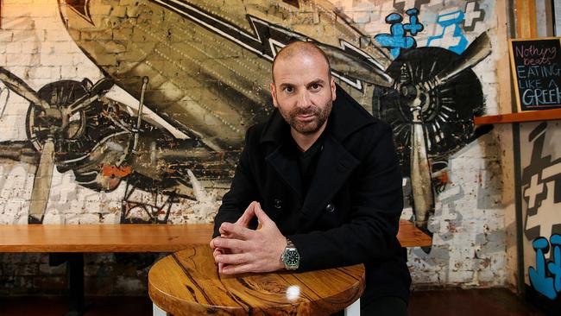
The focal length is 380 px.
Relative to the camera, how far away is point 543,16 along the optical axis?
2.82m

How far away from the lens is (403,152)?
9.64ft

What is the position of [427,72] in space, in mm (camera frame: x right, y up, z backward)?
(1148, 663, -2936)

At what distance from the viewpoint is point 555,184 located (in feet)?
7.82

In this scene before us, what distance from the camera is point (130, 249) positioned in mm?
2305

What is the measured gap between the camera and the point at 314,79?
1.43 metres

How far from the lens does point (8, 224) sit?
9.50 ft

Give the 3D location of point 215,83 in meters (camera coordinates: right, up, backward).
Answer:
(-0.50, 0.58, -2.92)

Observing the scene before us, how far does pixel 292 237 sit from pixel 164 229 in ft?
5.71

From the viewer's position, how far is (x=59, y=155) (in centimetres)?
291

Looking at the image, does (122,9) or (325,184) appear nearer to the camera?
(325,184)

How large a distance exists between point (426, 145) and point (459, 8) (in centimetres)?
109

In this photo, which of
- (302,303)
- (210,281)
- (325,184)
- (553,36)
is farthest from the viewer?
(553,36)

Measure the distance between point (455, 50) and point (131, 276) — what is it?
3.08 m

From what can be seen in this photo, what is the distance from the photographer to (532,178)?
2621 mm

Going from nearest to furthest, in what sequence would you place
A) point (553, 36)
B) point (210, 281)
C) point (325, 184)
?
point (210, 281), point (325, 184), point (553, 36)

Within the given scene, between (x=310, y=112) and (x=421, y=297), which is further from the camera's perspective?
(x=421, y=297)

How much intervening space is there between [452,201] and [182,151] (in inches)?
84.2

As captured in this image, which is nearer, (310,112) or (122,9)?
(310,112)

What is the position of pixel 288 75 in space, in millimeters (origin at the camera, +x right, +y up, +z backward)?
(32, 317, -1448)

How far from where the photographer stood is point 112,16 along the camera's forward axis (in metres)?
2.90

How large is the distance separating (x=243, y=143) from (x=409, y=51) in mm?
1476

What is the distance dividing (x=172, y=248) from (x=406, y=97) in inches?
80.4
